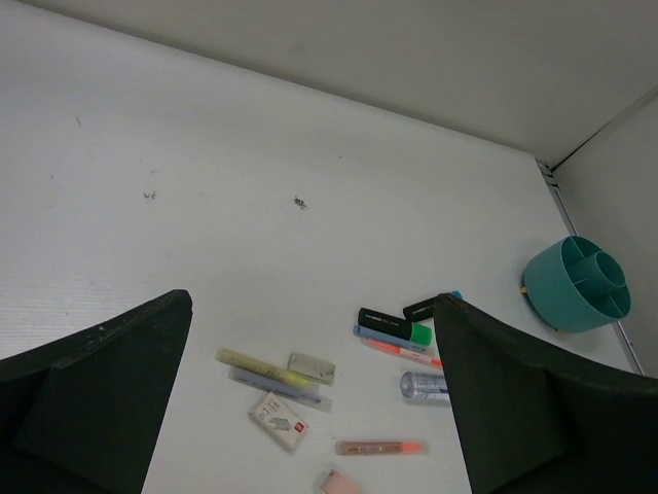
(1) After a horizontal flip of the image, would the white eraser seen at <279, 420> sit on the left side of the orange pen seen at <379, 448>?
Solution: no
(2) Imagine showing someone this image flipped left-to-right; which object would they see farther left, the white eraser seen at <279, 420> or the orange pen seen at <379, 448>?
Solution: the orange pen
